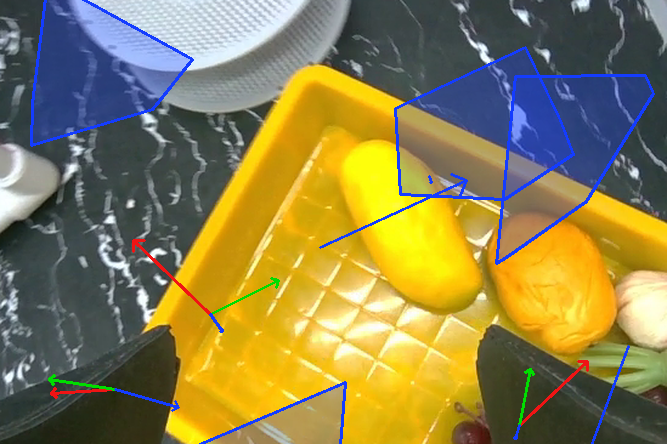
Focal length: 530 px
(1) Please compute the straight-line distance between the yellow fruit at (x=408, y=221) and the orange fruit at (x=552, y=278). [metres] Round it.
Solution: Looks like 0.09 meters.
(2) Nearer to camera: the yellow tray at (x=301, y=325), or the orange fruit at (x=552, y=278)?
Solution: The orange fruit is closest.
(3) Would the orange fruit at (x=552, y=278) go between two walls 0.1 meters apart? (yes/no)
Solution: Yes.
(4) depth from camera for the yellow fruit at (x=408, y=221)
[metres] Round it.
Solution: It's roughly 0.32 meters from the lens.
